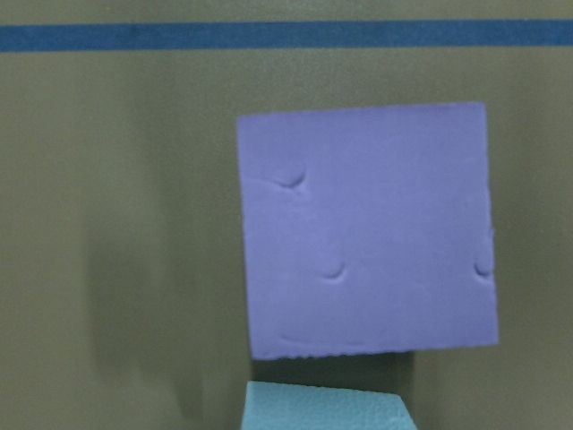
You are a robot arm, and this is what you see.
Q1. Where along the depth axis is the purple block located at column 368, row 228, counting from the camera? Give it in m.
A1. 0.10

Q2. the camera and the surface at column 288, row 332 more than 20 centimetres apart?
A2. no

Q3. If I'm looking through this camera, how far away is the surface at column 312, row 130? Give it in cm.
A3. 10

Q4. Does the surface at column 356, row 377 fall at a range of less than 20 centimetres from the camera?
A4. yes

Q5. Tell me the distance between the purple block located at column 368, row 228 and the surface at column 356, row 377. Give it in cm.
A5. 9

